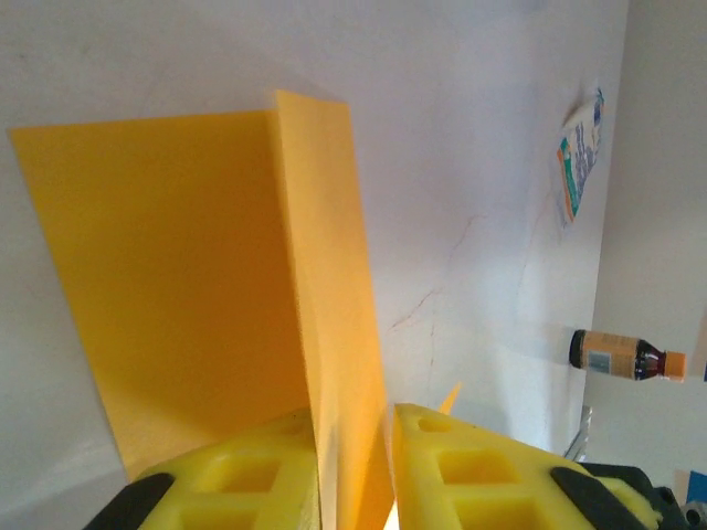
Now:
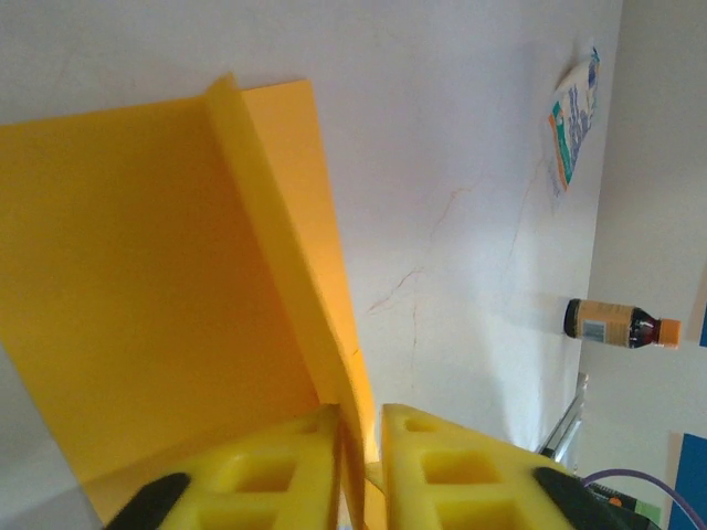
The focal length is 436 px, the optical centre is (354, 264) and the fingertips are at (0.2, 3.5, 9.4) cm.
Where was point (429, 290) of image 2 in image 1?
[446, 312]
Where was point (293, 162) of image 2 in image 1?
[331, 179]
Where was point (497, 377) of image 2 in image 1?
[506, 403]
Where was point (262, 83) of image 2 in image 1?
[306, 102]
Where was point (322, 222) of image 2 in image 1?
[354, 238]
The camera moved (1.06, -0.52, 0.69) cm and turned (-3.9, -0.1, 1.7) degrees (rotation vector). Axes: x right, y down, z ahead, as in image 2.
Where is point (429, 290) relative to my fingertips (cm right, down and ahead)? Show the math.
Same point in image 1: (446, 312)
Lens distortion: small
Corrected for the turn = (446, 312) rotated by (3.9, 0.1, -1.7) degrees = (447, 279)
Disparity in x = 447 - 429 = 18 px
Pixels from centre = 447 - 354 = 93 px
Depth = (focal length * move right - pixels from centre * move ahead) / disparity = (436 * 1.06 - 93 * 0.69) / 18 = (462.16 - 64.17) / 18 = 397.99 / 18 = 22.1 cm
Right of the camera = (x - centre x) * depth / focal length = (429 - 354) * 22.1 / 436 = 3.8 cm
Down from the camera = (y - centre y) * depth / focal length = (290 - 264) * 22.1 / 436 = 1.3 cm
Offset = (right, down, depth) - fingertips = (3.8, 1.3, 22.1) - (0.2, 3.5, 9.4) = (3.6, -2.2, 12.7) cm
Between the fingers? no
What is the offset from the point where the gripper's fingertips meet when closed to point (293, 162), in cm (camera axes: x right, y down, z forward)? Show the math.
Same point in image 1: (331, 179)
Lens distortion: small
Corrected for the turn = (331, 179) rotated by (3.9, 0.1, -1.7) degrees = (328, 148)
Disparity in x = 328 - 293 = 35 px
Pixels from centre = 328 - 354 = -26 px
Depth = (focal length * move right - pixels from centre * move ahead) / disparity = (436 * 1.06 - (-26) * 0.69) / 35 = (462.16 - (-17.94)) / 35 = 480.1 / 35 = 13.7 cm
Right of the camera = (x - centre x) * depth / focal length = (293 - 354) * 13.7 / 436 = -1.9 cm
Down from the camera = (y - centre y) * depth / focal length = (162 - 264) * 13.7 / 436 = -3.2 cm
Offset = (right, down, depth) - fingertips = (-1.9, -3.2, 13.7) - (0.2, 3.5, 9.4) = (-2.1, -6.7, 4.3) cm
Between the fingers? no
